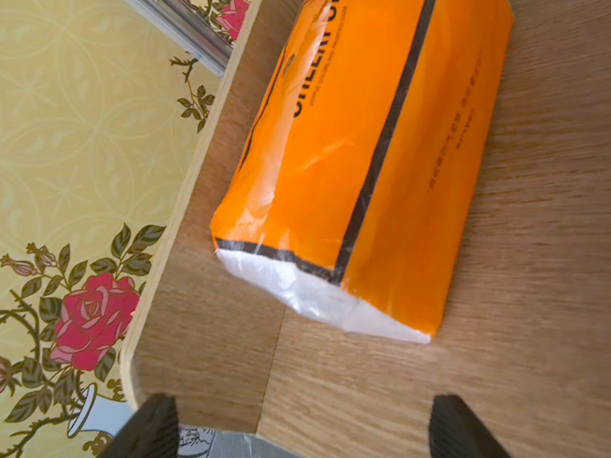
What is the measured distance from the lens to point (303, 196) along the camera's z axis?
147 mm

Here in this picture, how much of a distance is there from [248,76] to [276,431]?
0.170 m

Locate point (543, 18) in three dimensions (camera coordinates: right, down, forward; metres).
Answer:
(0.117, -0.097, 0.199)

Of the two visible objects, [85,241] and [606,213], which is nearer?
[606,213]

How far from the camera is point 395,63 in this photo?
5.73 inches

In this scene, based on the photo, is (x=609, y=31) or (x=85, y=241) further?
(x=85, y=241)

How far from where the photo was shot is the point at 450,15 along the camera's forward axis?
0.150 meters

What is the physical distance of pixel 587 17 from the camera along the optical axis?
18.5cm

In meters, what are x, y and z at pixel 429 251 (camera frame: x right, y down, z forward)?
(0.047, 0.007, 0.163)

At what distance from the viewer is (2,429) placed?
53.2cm

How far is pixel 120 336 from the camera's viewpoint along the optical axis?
630 millimetres

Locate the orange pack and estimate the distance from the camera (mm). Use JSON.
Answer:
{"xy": [364, 138], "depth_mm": 143}

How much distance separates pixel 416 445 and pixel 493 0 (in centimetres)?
17.4

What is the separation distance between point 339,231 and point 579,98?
123mm

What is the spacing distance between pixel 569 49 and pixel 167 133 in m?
0.583

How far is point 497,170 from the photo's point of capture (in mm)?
188

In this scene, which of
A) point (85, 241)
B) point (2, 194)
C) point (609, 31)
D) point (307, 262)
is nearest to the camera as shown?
point (307, 262)

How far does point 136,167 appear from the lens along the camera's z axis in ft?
2.044
